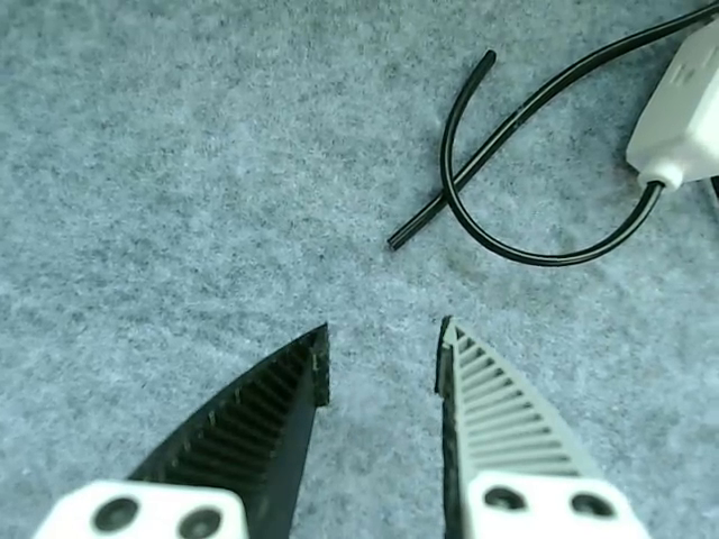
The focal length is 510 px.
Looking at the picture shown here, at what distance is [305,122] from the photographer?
0.497 ft

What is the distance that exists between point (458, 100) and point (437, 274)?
5.3cm

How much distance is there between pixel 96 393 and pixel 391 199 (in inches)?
3.90

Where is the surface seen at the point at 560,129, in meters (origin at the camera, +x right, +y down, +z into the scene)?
(0.064, -0.045, 0.162)

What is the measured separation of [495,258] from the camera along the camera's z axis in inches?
6.13

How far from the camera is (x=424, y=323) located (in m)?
0.151

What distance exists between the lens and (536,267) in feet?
0.516

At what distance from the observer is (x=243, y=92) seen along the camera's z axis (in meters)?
0.150

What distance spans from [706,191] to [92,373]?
0.642 ft

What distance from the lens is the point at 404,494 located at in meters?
0.147

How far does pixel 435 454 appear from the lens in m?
0.149

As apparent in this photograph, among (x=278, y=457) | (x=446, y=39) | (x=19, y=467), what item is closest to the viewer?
(x=278, y=457)

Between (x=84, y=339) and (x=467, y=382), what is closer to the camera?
(x=467, y=382)

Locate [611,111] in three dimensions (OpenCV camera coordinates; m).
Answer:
(0.081, -0.051, 0.165)

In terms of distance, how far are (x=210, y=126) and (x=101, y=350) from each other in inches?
2.76

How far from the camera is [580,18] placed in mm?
166

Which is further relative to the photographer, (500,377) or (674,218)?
(674,218)

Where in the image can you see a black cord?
(448,158)
